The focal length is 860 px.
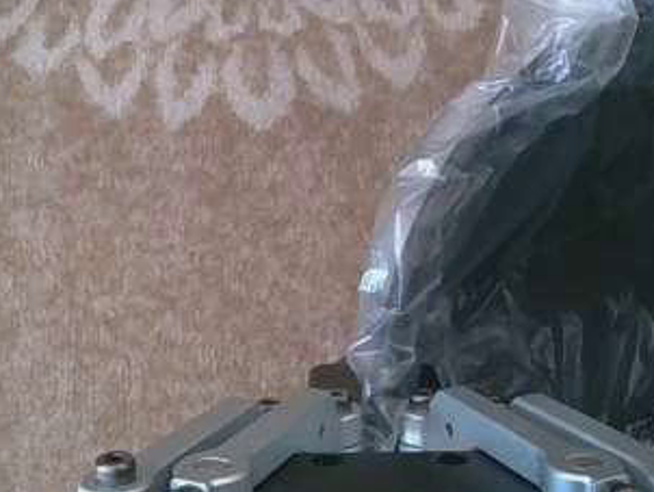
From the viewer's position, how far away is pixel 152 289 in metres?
0.450

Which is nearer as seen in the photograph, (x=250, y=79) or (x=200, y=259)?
(x=200, y=259)

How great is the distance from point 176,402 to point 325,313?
88mm

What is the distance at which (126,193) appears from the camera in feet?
1.530

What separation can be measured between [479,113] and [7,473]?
0.336m

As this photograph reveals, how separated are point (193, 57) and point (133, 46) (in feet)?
0.120

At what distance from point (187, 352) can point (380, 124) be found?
0.543 feet

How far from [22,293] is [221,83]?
0.523ft

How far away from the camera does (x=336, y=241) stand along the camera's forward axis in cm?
46.2

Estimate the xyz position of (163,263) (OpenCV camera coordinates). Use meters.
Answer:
(-0.087, 0.009, 0.455)

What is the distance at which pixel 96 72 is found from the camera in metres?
0.489

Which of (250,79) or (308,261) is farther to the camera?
(250,79)

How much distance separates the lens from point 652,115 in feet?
0.670

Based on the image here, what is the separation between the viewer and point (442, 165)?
17.3 centimetres

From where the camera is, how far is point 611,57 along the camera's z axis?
0.585 ft

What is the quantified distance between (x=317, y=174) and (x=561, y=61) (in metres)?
0.302

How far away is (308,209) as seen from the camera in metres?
0.467

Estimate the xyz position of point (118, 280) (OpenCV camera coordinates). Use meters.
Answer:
(-0.110, 0.018, 0.451)

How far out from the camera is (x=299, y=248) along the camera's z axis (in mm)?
460

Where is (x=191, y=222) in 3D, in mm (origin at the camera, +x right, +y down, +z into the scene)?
(-73, -13, 463)

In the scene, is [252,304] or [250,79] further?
[250,79]
